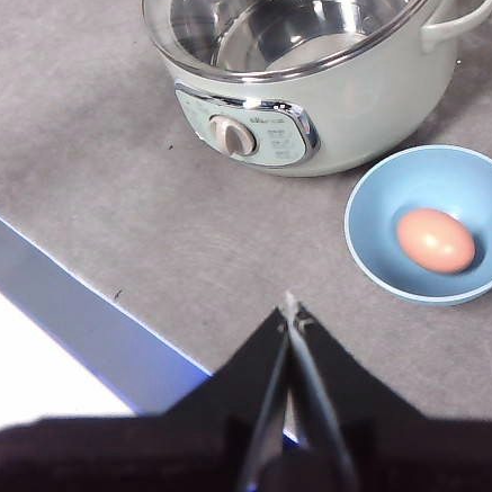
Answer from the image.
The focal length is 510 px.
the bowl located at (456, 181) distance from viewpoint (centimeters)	38
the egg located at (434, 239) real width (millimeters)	41
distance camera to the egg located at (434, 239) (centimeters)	36
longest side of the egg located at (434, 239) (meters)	0.06
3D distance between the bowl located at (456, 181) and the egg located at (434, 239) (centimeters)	5
